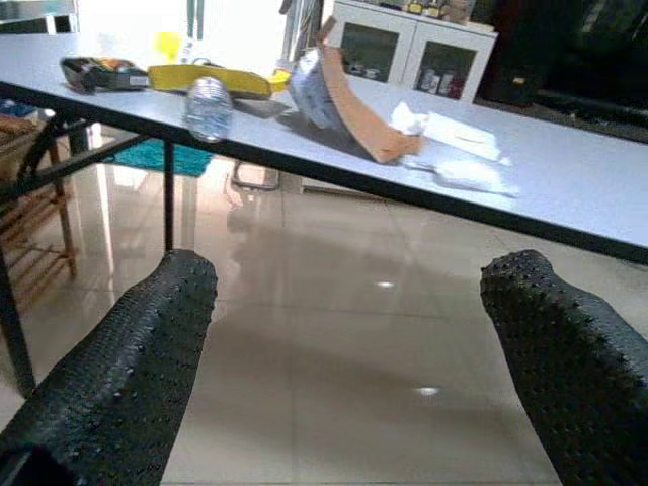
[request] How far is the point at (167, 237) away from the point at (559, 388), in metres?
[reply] Roughly 1.163 metres
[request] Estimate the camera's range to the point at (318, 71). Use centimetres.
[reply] Roughly 43.8 centimetres
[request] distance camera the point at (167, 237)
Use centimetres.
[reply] Roughly 113.4 centimetres
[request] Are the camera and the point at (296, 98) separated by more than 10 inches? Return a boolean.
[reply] True
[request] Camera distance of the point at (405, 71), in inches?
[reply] Roughly 60.7 inches
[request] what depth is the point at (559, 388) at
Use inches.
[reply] Roughly 2.9 inches
